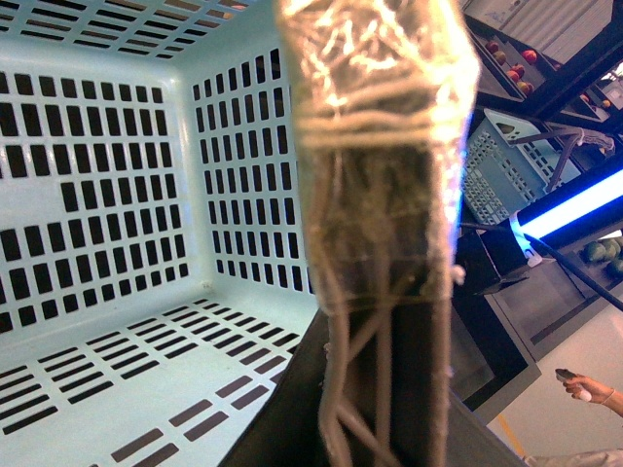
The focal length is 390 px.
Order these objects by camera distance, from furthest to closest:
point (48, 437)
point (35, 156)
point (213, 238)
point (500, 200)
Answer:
point (500, 200) > point (213, 238) > point (35, 156) > point (48, 437)

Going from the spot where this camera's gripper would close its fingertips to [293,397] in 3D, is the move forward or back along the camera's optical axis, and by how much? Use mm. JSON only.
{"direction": "back", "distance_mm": 33}

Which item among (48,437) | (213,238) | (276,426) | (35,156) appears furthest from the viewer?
(213,238)

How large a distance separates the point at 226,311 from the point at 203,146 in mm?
137

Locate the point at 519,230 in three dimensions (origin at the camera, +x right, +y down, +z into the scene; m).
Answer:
(0.193, -0.008, 0.358)

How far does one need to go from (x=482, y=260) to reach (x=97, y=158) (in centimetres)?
34.5

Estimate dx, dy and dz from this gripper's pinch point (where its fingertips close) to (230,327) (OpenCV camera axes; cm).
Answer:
(-6.9, 4.4, 18.6)

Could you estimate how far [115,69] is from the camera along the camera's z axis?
0.29 meters

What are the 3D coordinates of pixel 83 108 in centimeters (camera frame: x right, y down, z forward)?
(-16.4, -9.4, 27.7)

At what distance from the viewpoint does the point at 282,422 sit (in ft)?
0.21

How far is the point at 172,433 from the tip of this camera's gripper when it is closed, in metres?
0.15

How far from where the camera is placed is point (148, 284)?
1.008 feet

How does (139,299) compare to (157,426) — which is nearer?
(157,426)

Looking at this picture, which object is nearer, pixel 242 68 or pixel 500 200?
pixel 242 68

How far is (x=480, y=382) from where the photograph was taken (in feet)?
2.26

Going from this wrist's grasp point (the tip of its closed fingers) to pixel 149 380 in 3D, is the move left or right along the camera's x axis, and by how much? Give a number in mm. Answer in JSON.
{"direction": "left", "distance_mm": 108}

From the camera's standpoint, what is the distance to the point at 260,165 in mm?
296

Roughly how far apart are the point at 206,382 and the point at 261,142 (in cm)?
17.1

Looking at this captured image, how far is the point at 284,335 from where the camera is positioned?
0.938 ft

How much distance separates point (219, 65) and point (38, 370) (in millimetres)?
241

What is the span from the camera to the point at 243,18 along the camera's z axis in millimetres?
251

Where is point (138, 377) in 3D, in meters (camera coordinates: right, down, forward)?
(-0.107, 0.086, 0.239)

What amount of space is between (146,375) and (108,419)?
35mm

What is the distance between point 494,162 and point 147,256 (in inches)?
39.72

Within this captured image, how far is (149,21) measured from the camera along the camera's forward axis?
9.38 inches

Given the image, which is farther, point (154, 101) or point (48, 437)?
point (154, 101)

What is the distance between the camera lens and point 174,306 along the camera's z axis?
310mm
